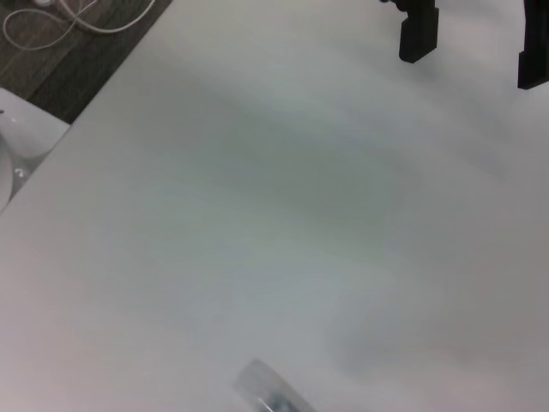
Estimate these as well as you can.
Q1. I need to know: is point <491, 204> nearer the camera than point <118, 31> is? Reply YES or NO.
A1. YES.

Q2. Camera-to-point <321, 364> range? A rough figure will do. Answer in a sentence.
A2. In this image, the depth of point <321, 364> is roughly 11 inches.

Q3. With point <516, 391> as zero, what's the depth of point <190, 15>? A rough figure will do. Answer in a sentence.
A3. Seen from the camera, point <190, 15> lies further off than point <516, 391> by about 2 inches.

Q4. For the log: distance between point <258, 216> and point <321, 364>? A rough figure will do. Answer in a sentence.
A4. Point <321, 364> lies at a distance from point <258, 216> of about 3 inches.

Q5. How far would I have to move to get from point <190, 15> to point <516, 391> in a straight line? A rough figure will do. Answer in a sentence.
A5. The estimated distance from point <516, 391> to point <190, 15> is 11 inches.

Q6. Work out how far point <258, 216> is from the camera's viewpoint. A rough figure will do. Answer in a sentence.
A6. Point <258, 216> is at a depth of 11 inches.

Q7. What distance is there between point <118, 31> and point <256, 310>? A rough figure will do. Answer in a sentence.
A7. The actual distance between point <118, 31> and point <256, 310> is close to 43 inches.

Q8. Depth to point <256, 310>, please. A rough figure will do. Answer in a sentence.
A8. Point <256, 310> is at a depth of 11 inches.

